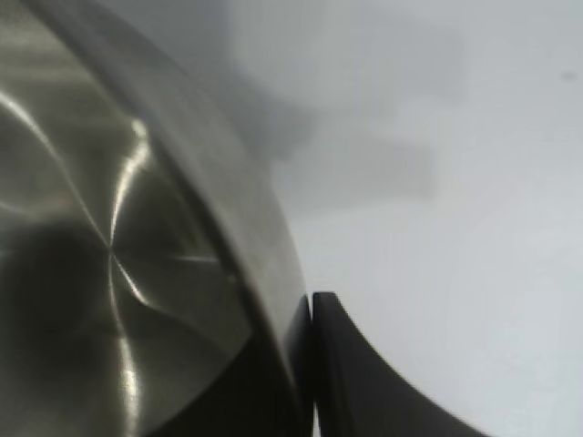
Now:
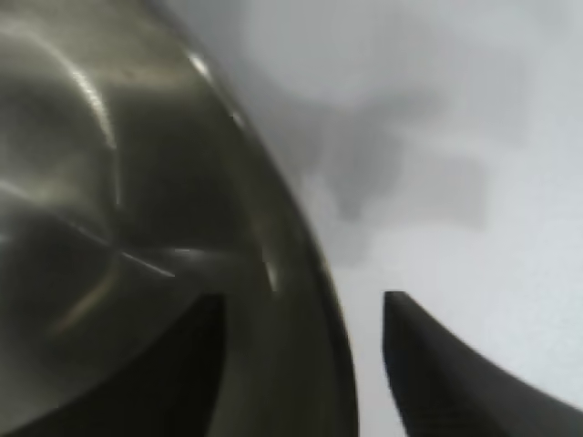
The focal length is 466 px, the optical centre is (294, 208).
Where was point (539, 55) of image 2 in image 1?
[351, 74]
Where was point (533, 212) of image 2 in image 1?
[363, 194]
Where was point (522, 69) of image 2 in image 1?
[340, 87]
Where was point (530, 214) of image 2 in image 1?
[361, 196]
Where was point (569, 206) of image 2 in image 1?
[389, 187]
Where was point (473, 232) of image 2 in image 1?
[322, 214]
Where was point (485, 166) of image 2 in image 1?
[324, 162]
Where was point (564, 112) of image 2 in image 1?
[375, 116]
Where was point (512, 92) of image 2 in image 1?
[335, 104]
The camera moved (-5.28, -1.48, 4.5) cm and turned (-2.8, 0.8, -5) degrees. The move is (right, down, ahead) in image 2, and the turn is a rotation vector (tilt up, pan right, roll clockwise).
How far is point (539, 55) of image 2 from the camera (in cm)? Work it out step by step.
Same point in image 1: (351, 74)
Lens distortion: small
With the camera's turn undone = (351, 74) rotated by (2.8, -0.8, 5) degrees = (358, 55)
Disparity in x = 358 − 539 = -181 px
Pixels from centre = 358 − 294 = 64 px
Depth = (focal length × move right − pixels from centre × move ahead) / disparity = (466 × (-5.28) − 64 × 4.5) / (-181) = (-2460.48 − 288) / (-181) = -2748.48 / (-181) = 15.2 cm
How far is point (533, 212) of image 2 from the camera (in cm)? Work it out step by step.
Same point in image 1: (363, 194)
Lens distortion: small
With the camera's turn undone = (363, 194) rotated by (2.8, -0.8, 5) degrees = (358, 177)
Disparity in x = 358 − 533 = -175 px
Pixels from centre = 358 − 294 = 64 px
Depth = (focal length × move right − pixels from centre × move ahead) / disparity = (466 × (-5.28) − 64 × 4.5) / (-175) = (-2460.48 − 288) / (-175) = -2748.48 / (-175) = 15.7 cm
